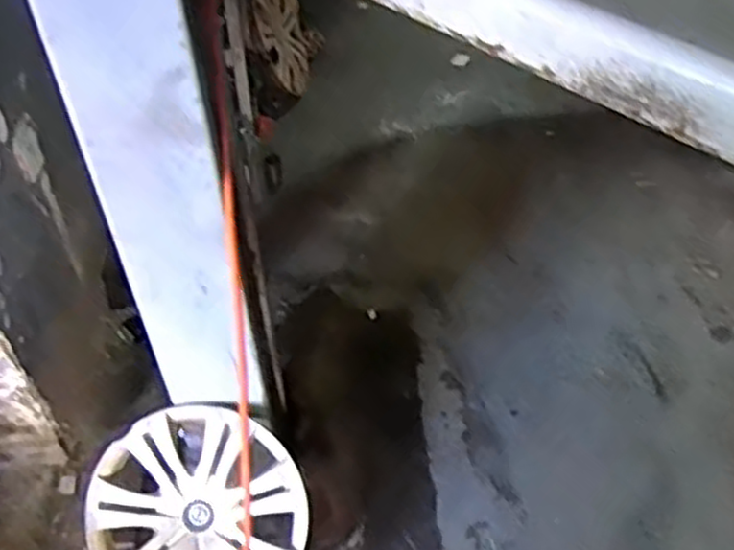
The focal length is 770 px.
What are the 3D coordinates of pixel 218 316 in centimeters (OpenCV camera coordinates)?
(-25.0, 7.3, 133.1)

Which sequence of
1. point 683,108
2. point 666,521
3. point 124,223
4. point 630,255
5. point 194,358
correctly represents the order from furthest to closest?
1. point 630,255
2. point 666,521
3. point 194,358
4. point 124,223
5. point 683,108

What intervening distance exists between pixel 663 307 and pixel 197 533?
1357mm

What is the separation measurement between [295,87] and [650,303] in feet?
5.014

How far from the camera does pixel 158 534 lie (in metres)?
1.481

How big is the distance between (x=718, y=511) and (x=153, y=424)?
1179 mm

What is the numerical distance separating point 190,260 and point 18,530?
786mm

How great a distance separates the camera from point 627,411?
179.6cm

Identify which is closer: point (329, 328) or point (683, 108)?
point (683, 108)

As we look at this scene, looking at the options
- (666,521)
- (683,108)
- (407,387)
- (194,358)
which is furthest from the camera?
(407,387)

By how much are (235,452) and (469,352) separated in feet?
2.250

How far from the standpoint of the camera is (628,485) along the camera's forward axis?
5.363 feet

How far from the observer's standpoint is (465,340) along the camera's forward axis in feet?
6.322

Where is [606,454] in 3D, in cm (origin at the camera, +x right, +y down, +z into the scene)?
(55.1, 41.3, 169.6)

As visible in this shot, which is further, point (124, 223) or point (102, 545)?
point (102, 545)

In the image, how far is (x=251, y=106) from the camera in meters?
2.384

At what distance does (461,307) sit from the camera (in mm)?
1997

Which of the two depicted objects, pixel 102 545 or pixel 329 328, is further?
pixel 329 328

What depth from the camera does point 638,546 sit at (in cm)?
151.7

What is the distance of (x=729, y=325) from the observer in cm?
200.8

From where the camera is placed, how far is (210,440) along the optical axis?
1.469m

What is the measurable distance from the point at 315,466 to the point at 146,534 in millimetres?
407

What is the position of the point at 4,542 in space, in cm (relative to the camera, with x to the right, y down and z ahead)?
(-73.1, 54.7, 159.6)
